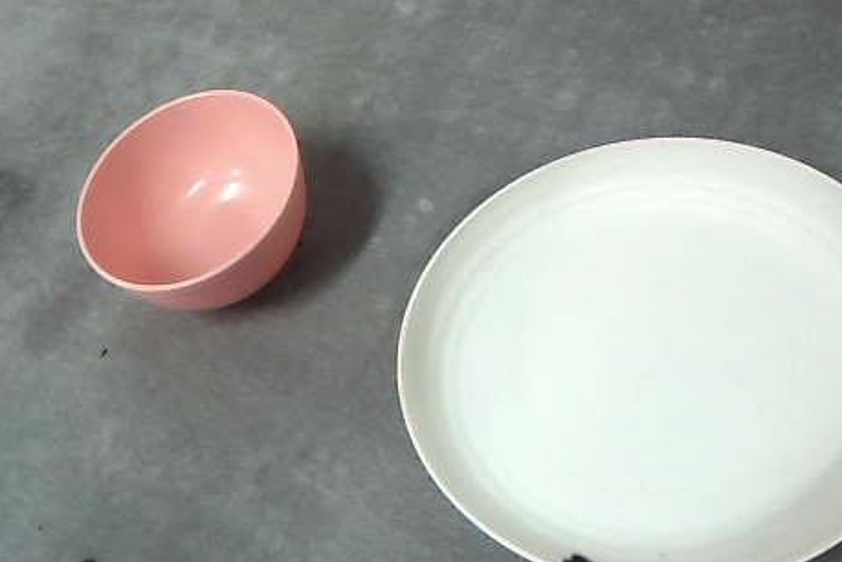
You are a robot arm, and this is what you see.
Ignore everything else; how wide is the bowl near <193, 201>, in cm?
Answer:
11.9 cm.
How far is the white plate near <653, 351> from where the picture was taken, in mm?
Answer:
349 mm.
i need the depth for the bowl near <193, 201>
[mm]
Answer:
459 mm.
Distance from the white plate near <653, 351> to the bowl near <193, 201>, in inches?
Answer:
10.0 in.
